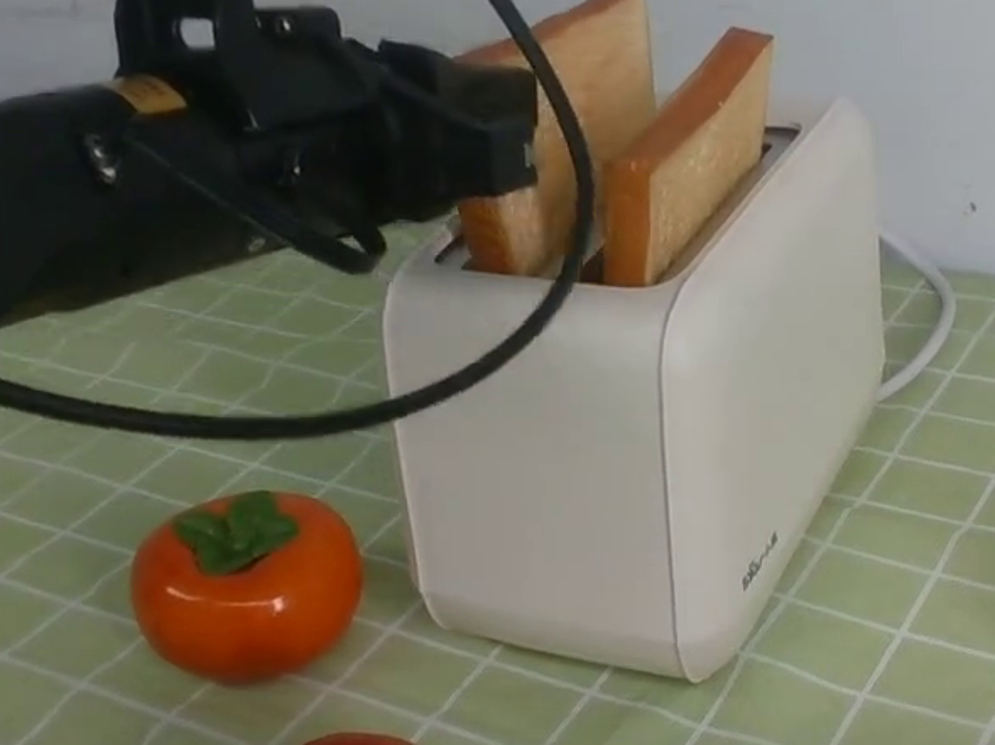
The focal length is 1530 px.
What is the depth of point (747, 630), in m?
0.570
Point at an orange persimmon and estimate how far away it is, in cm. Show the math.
Position in the image: (250, 571)
Endpoints: (137, 624), (358, 550)
Size in the image = √((358 - 137)² + (624 - 550)²) = 233 px
Physical size ≈ 8.9 cm
Depth = focal length · physical size / size in the image = 1530 · 8.9 / 233 = 58.4 cm
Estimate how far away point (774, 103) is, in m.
0.640
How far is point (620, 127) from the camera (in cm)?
54.9
